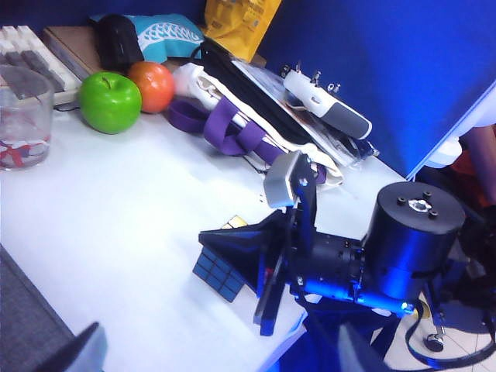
**How much does the wrist need to advance for the fingertips to be even with the green apple located at column 110, row 101?**
approx. 15.3 inches

**Left of the end effector or right of it, where's the green apple located at column 110, row 101?**
left

